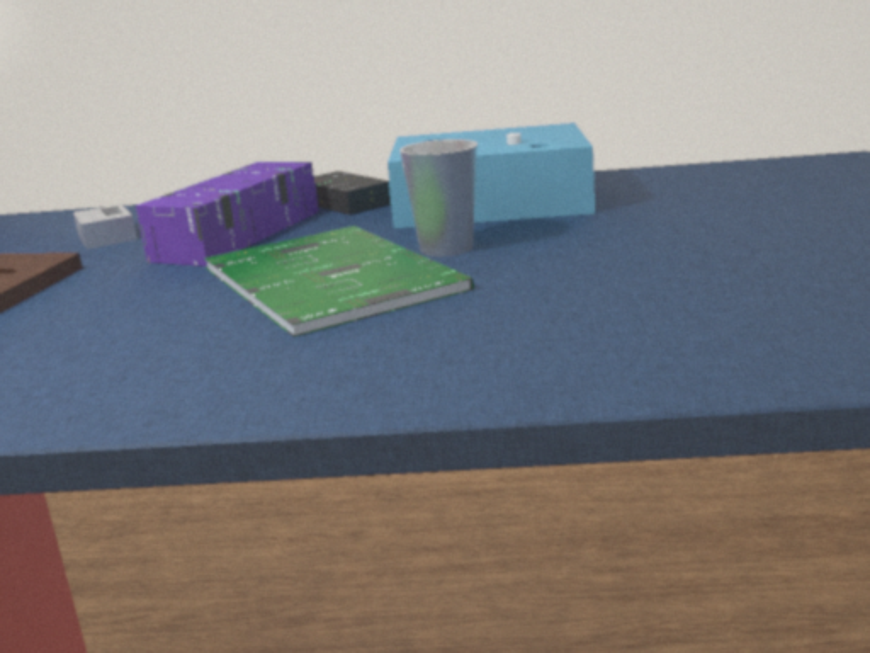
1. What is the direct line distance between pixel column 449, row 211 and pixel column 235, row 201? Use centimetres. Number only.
23
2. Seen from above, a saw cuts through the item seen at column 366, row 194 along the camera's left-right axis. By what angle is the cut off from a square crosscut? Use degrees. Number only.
36
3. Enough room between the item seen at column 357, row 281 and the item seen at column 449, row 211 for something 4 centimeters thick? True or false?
False
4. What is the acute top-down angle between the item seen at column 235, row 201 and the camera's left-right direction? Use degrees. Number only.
66
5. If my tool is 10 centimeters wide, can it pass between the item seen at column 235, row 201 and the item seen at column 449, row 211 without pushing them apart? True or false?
True
